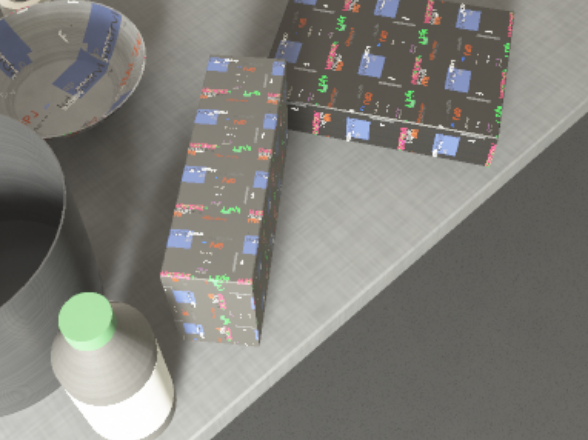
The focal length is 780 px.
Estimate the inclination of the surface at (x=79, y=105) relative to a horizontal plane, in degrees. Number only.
0
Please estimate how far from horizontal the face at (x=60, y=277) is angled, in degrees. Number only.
89
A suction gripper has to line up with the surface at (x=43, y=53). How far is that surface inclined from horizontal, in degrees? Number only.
46
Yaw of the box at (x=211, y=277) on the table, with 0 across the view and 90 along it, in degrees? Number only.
84
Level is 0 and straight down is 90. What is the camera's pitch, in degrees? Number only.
58
